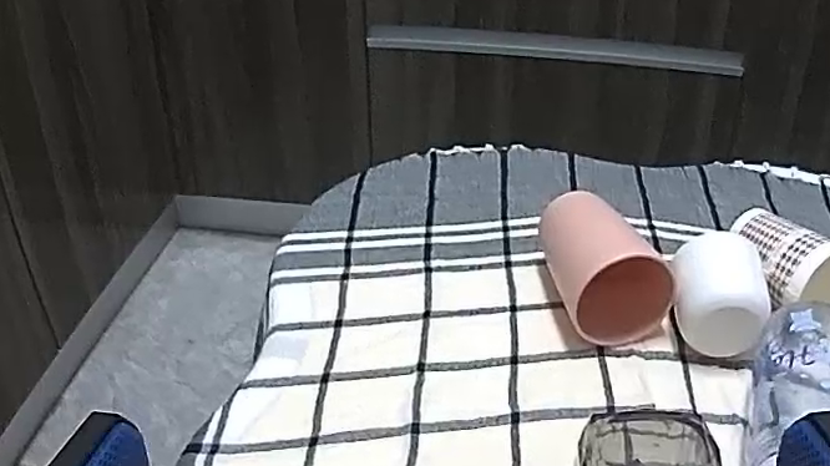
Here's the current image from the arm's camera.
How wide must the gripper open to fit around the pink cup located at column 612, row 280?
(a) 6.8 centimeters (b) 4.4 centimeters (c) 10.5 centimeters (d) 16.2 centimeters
(a) 6.8 centimeters

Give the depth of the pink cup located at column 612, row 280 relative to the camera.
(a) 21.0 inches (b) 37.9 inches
(a) 21.0 inches

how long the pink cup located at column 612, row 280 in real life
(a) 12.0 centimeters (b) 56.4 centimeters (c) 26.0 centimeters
(a) 12.0 centimeters

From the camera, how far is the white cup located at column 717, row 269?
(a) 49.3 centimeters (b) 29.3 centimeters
(a) 49.3 centimeters

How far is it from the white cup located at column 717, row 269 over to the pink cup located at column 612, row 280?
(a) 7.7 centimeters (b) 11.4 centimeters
(a) 7.7 centimeters

